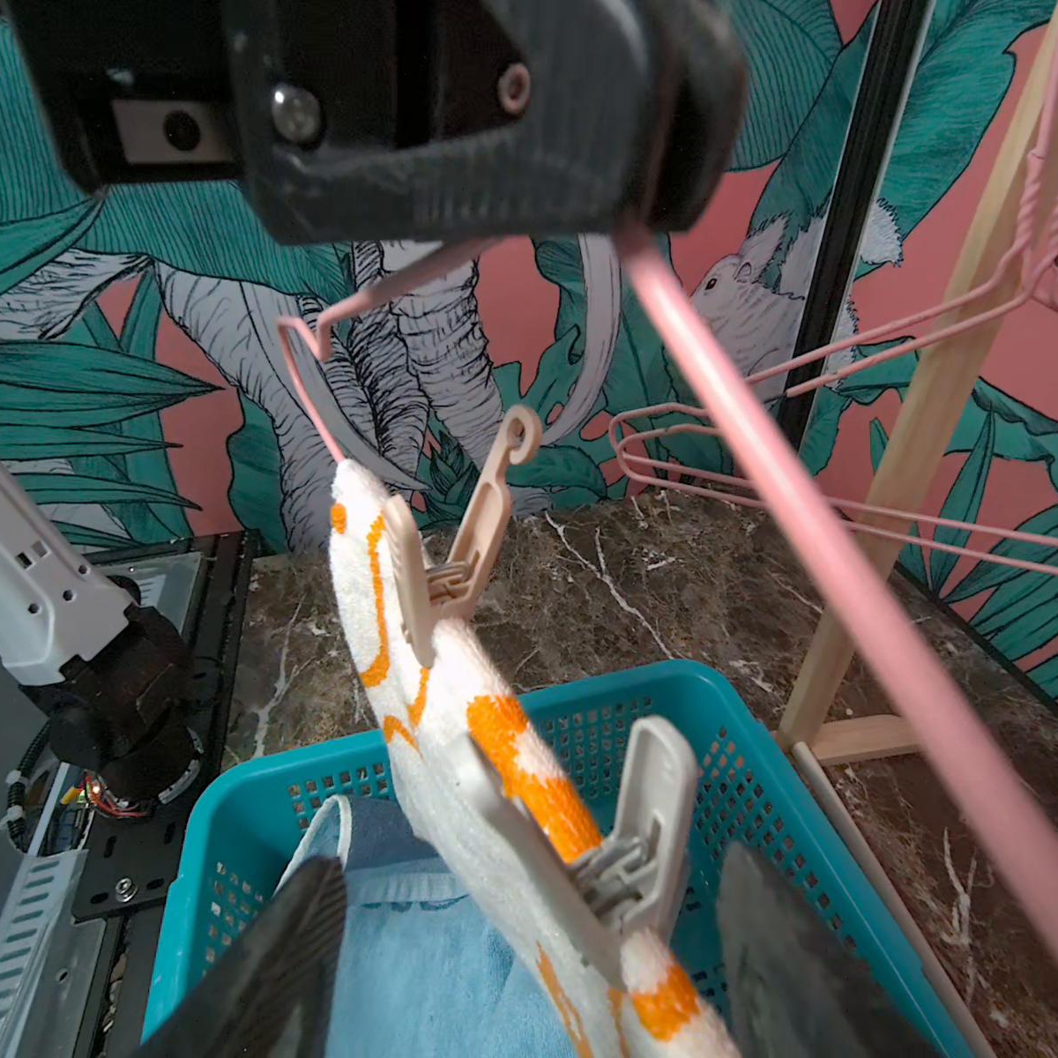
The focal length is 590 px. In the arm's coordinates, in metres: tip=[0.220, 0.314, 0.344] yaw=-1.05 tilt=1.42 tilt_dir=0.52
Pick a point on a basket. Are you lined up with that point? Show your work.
Basket: pixel (252, 813)
Spot straight below the gripper: below the picture
Gap right in the picture: about -0.161 m
Gap up in the picture: about 0.157 m
Picture right, in the arm's axes = (cos(yaw), sin(yaw)) = (cos(-1.05), sin(-1.05)) = (0.498, -0.867)
Picture up, in the arm's axes = (-sin(yaw), cos(yaw)) = (0.867, 0.498)
Move = gap right * picture right + gap up * picture up = -0.161 * (0.498, -0.867) + 0.157 * (0.867, 0.498) = (0.056, 0.218) m
Target = tip + move = (0.220, 0.314) + (0.056, 0.218) = (0.276, 0.532) m
Length of the move = sqrt(0.056^2 + 0.218^2) = 0.225 m
Lined up (within 0.02 m)? 0.225 >= 0.02, so no
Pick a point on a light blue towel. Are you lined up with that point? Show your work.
Light blue towel: pixel (435, 989)
Spot straight below the gripper: below the picture
Gap right in the picture: about -0.042 m
Gap up in the picture: about 0.088 m
Picture right, in the arm's axes = (cos(yaw), sin(yaw)) = (cos(-1.05), sin(-1.05)) = (0.498, -0.867)
Picture up, in the arm's axes = (-sin(yaw), cos(yaw)) = (0.867, 0.498)
Move = gap right * picture right + gap up * picture up = -0.042 * (0.498, -0.867) + 0.088 * (0.867, 0.498) = (0.055, 0.080) m
Target = tip + move = (0.220, 0.314) + (0.055, 0.080) = (0.275, 0.394) m
Length of the move = sqrt(0.055^2 + 0.080^2) = 0.097 m
Lined up (within 0.02 m)? 0.097 >= 0.02, so no
